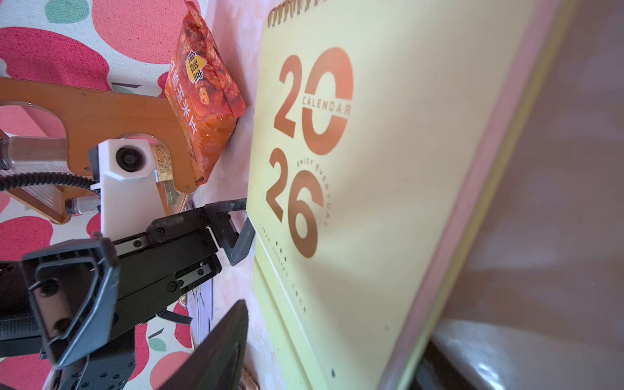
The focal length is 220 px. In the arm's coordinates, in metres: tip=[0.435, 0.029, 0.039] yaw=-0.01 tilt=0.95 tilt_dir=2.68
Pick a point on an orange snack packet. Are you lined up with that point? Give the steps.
Orange snack packet: at (202, 92)
Where the gripper would land if it went straight down: (352, 293)
Offset right in the picture: about -0.150 m
Offset up in the picture: about 0.121 m
Picture right, in the arm's axes = (cos(yaw), sin(yaw)) = (cos(-0.01), sin(-0.01)) = (1.000, -0.010)
Picture up, in the arm's axes = (-sin(yaw), cos(yaw)) = (0.010, 1.000)
Move = offset right * picture right + offset up * picture up = -0.150 * (1.000, -0.010) + 0.121 * (0.010, 1.000) = (-0.149, 0.122) m
Target = tip + move = (0.435, 0.029) + (-0.149, 0.122) = (0.286, 0.151) m
Distance to move = sqrt((-0.149)^2 + 0.122^2) = 0.193 m
Lined up (within 0.02 m)? 0.193 >= 0.02, so no
